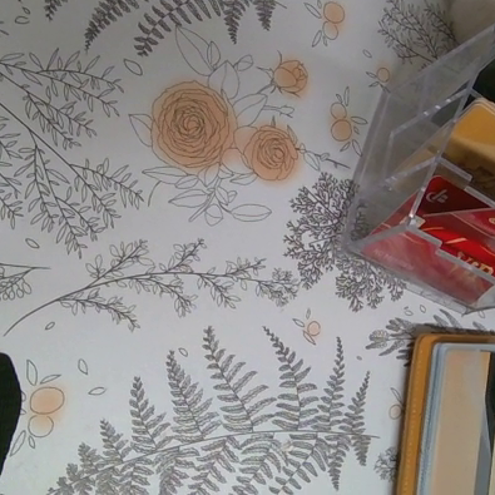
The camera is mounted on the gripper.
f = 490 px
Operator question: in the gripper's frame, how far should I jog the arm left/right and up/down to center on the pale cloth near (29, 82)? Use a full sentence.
The in-plane displacement from the gripper axis to the pale cloth near (29, 82) amounts to 8.8cm left and 2.8cm up.
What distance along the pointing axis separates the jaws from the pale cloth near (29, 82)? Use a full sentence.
In the pointing direction, the distance still to close between the jaws and the pale cloth near (29, 82) is 12.4cm.
